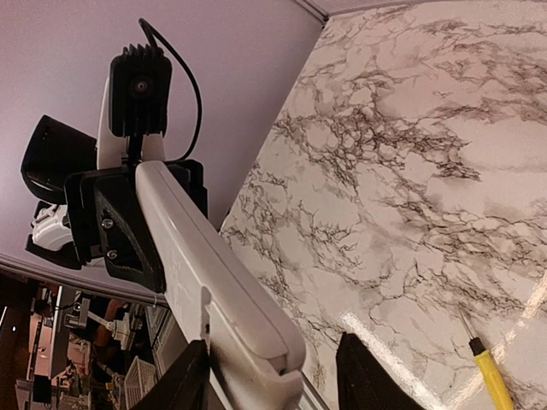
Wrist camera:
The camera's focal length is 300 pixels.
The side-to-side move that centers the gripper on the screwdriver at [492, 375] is 9.0 inches to the right.
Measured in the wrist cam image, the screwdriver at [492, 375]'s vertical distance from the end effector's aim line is 6.4 inches down.
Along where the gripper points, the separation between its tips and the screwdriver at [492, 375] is 1.7 inches.
